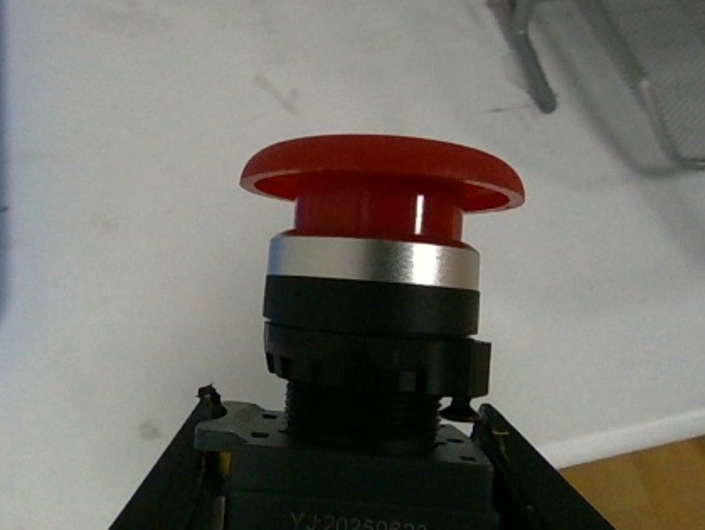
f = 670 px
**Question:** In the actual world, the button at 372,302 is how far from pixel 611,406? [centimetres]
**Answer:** 29.6 centimetres

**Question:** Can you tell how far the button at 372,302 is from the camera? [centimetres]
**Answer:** Maybe 7.9 centimetres.

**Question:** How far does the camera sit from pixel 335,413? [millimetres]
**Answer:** Roughly 80 millimetres.

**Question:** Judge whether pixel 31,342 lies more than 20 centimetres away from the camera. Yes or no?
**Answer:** Yes.

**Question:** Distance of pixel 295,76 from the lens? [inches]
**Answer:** The camera is 16.6 inches from pixel 295,76.

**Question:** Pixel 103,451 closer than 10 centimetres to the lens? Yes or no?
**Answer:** No.

